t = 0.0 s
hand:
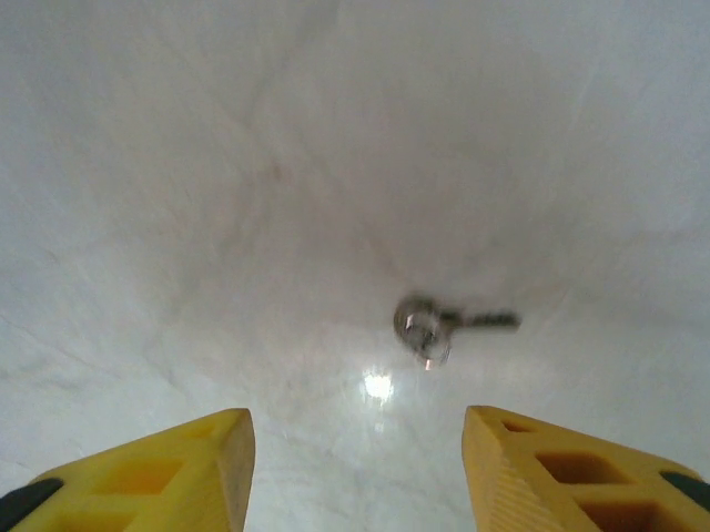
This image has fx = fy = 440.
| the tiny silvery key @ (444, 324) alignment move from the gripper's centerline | right: 1.0 in, then up: 0.1 in |
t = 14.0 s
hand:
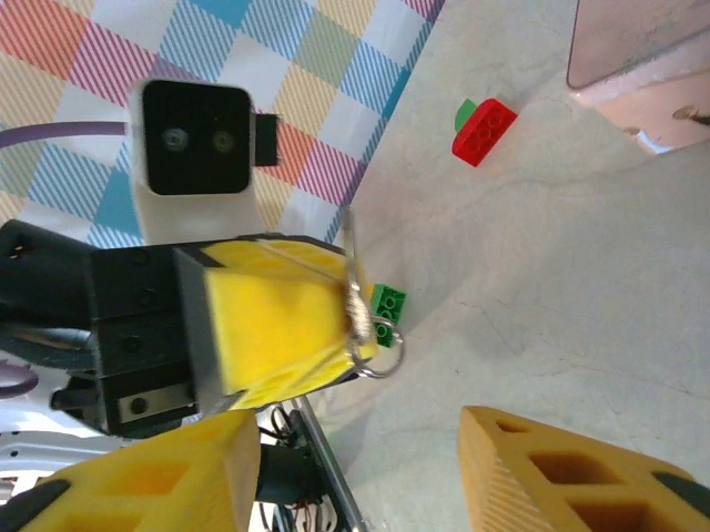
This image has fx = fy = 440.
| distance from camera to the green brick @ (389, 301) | 18.9 in |
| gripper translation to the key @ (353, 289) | left: 0.0 in, then up: 0.8 in, then forward: 1.0 in |
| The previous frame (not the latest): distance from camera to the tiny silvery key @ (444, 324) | 4.9 in |
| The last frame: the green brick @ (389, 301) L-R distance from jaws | right: 1.6 in |
